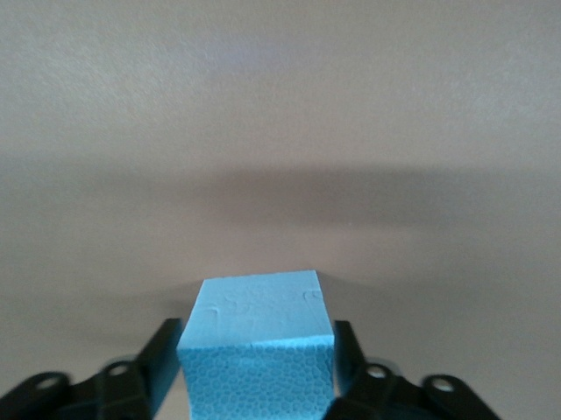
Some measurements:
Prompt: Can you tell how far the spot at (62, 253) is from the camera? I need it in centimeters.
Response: 17.1

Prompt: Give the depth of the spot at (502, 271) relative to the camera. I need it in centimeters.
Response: 18.5

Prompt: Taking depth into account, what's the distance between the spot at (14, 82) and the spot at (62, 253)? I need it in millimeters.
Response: 83

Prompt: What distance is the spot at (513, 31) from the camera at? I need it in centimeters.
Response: 15.7

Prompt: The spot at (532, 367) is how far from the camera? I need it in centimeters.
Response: 20.0

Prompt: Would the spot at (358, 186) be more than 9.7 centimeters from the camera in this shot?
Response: yep

